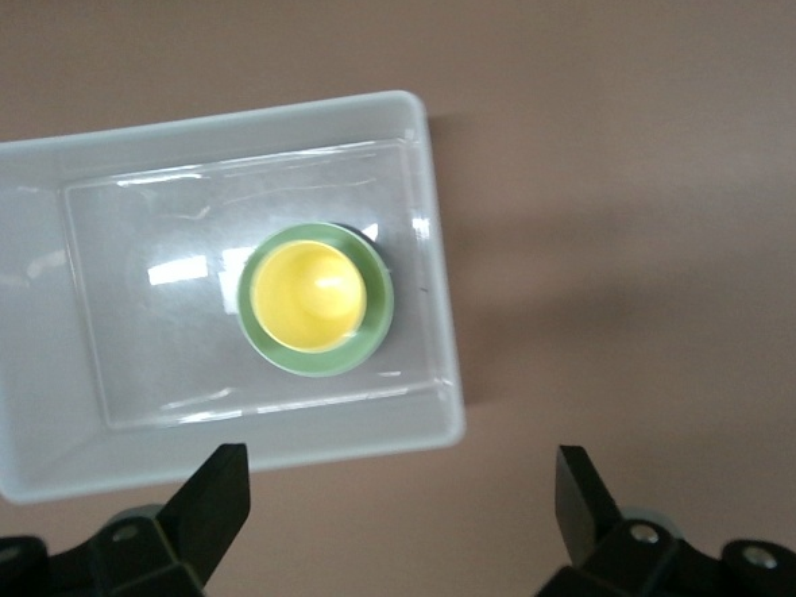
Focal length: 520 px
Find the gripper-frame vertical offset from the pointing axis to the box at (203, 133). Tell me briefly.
Go 145 mm up.

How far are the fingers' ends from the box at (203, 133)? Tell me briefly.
Roughly 297 mm.

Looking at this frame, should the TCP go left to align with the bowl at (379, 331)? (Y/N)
Y

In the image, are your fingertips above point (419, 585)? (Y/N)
Y.

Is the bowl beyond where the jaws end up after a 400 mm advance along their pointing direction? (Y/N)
N

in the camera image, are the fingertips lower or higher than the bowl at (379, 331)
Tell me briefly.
The fingertips are lower in the camera image.

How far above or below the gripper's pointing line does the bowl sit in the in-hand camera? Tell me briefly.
2 mm up relative to the gripper axis.

